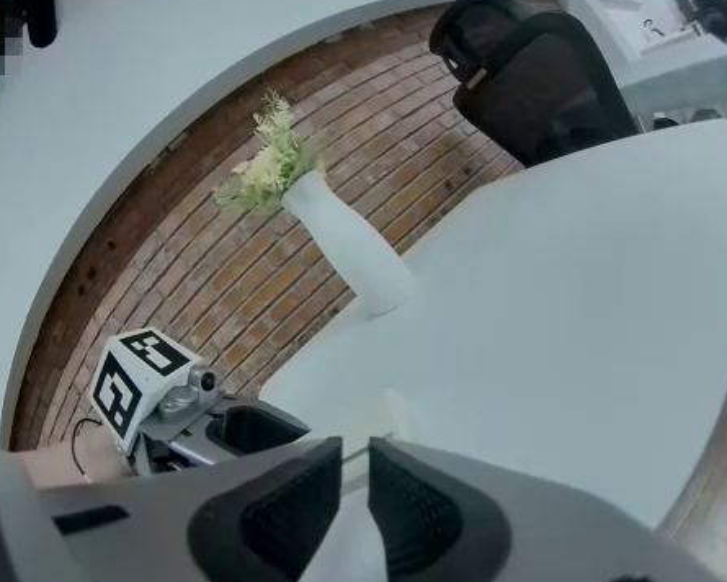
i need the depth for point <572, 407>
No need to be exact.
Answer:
10 cm.
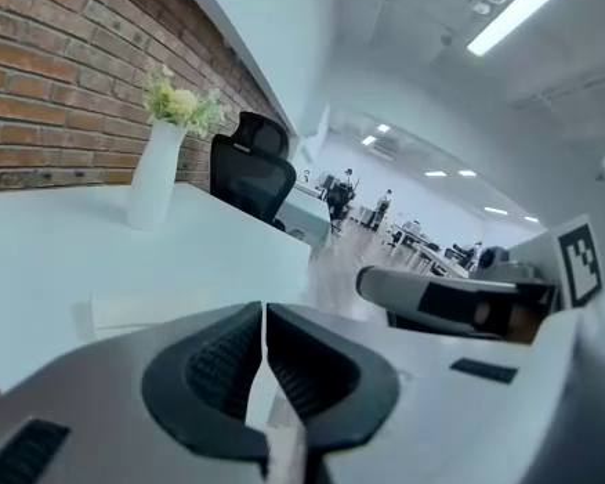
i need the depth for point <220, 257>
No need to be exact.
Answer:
45 cm.
